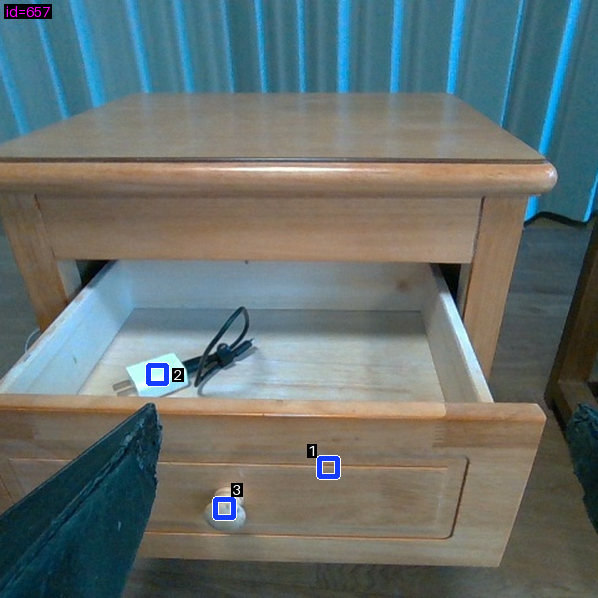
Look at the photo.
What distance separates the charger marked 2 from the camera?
44.3 cm
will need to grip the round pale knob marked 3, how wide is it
2.4 cm
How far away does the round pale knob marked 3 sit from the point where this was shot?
29.8 cm
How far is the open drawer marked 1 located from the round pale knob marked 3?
6.7 cm
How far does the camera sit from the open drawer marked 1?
30.0 cm
